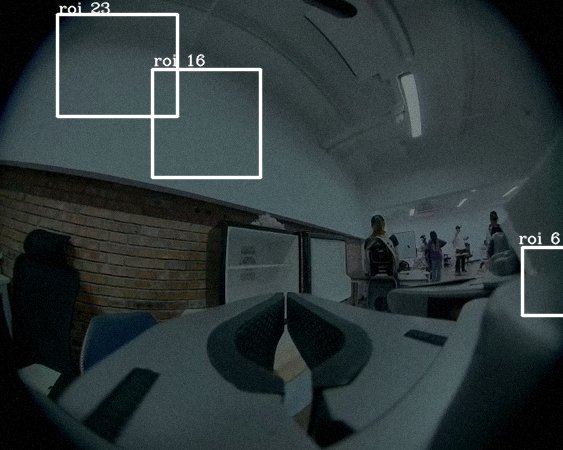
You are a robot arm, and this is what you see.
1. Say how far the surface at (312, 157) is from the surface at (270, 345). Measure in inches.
72 inches
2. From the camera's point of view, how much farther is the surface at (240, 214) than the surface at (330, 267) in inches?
7 inches
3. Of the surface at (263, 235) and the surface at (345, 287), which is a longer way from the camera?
the surface at (345, 287)
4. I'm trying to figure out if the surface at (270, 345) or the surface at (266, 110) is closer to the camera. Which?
the surface at (270, 345)
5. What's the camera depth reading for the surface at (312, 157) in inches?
62 inches
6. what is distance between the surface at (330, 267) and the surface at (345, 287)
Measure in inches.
8 inches
